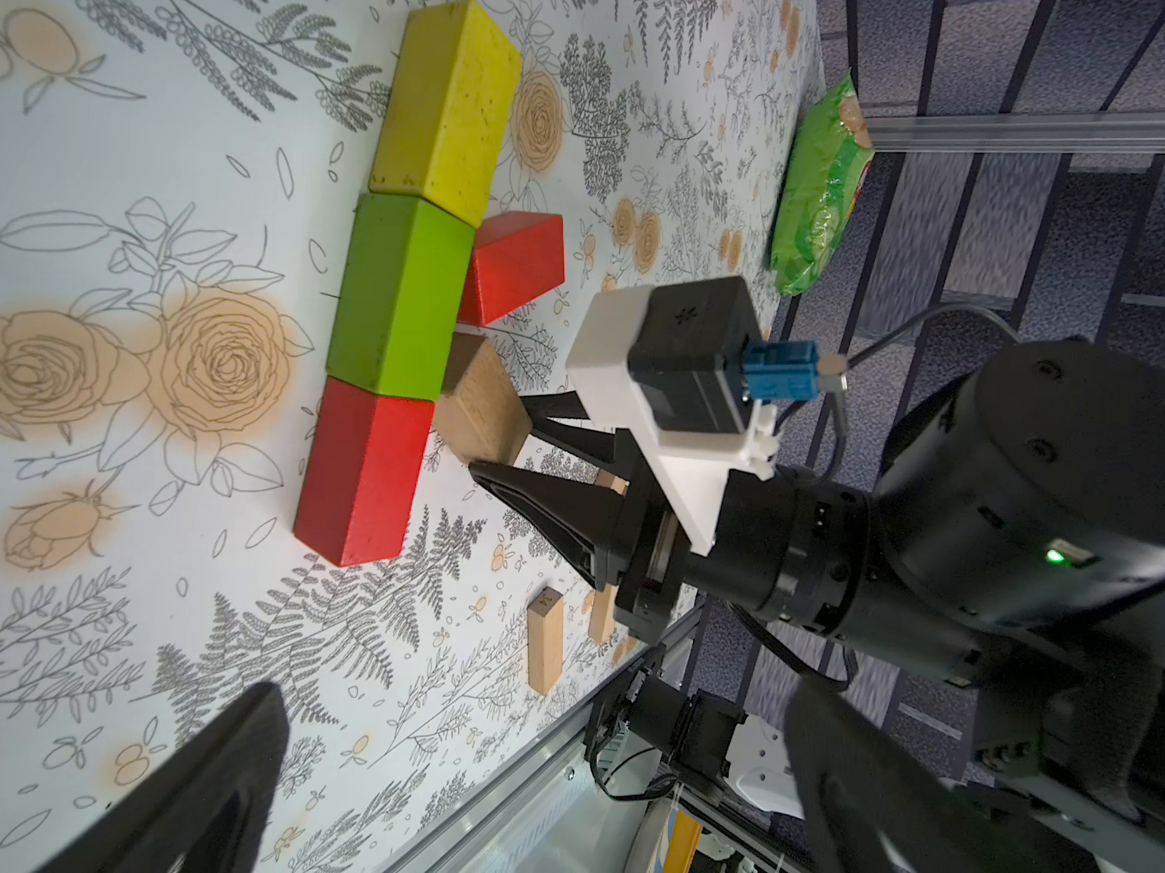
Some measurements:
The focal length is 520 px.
For the yellow block, the width is 40 mm.
The yellow block appears at a camera distance of 163 mm.
